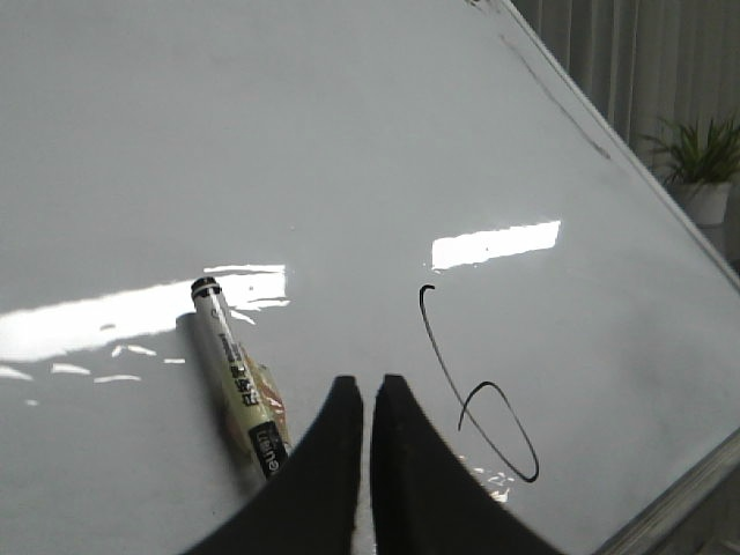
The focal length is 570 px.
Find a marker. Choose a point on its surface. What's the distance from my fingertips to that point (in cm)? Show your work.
Where the fingertips would meet: pixel (368, 416), depth ~ 11.6 cm
Marker: pixel (256, 422), depth ~ 25.2 cm
Ahead = object depth - fingertip depth = 25.2 - 11.6 = 13.6 cm
Right of the fingertips ~ -5.0 cm
Down from the fingertips ~ 4.1 cm
Distance = sqrt(ahead**2 + right**2 + down**2) = sqrt(13.6**2 + (-5.0)**2 + 4.1**2) = 15.1 cm
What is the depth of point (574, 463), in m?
0.355
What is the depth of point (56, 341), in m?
0.249
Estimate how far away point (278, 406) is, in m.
0.274
